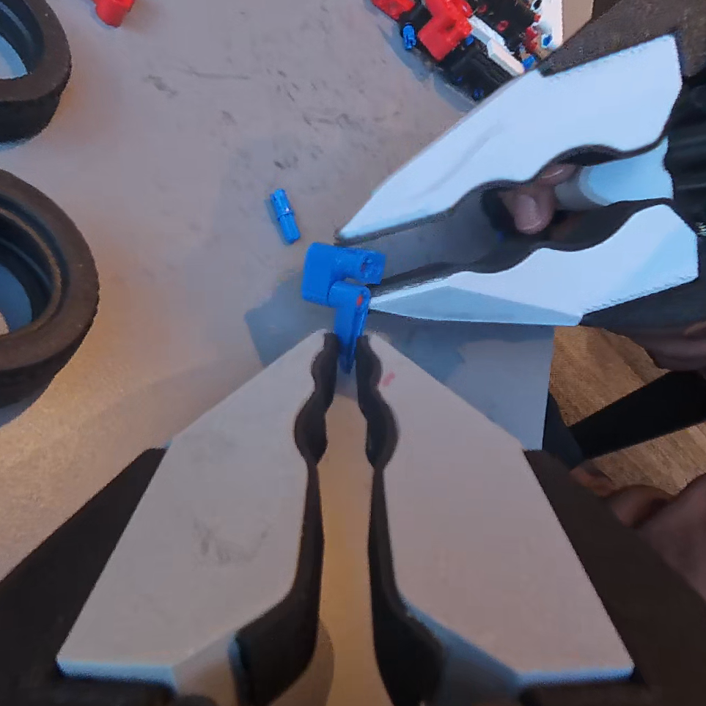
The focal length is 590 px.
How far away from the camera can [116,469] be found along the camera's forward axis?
12.7 centimetres

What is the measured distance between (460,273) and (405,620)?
0.337ft

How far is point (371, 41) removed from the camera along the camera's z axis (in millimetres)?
264

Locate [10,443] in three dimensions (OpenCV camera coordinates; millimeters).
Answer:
(-69, 19, 116)

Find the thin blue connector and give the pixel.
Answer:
[347,324]

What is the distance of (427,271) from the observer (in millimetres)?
156

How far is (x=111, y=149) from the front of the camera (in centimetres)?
15.8

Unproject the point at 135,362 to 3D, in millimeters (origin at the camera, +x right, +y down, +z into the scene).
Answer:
(-52, 3, 140)

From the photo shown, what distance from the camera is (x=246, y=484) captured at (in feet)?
0.285

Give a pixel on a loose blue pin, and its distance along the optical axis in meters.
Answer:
[284, 216], 0.184 meters

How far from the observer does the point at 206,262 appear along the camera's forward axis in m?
0.164

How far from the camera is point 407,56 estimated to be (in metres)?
0.281

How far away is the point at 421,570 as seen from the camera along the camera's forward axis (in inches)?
2.89
